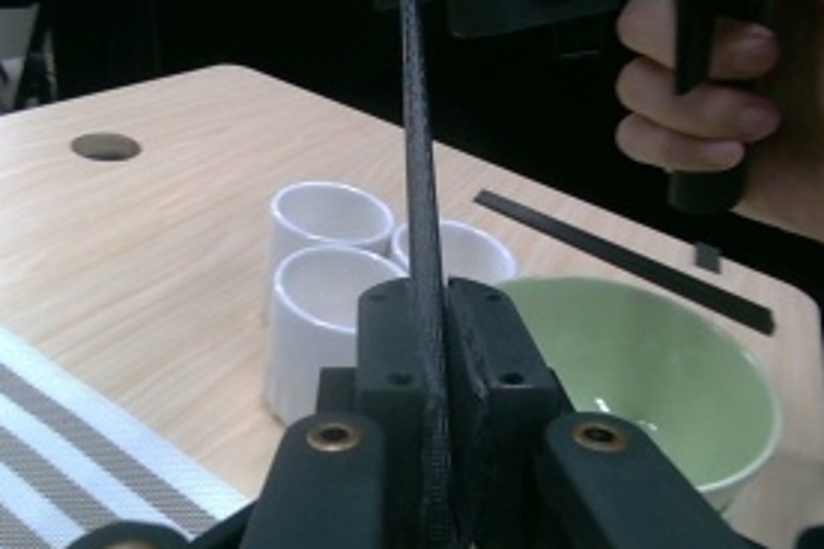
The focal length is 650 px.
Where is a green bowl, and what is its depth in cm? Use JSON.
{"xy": [646, 362], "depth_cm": 28.5}
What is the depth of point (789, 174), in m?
0.235
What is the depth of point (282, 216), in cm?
31.4
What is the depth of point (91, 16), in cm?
138.9
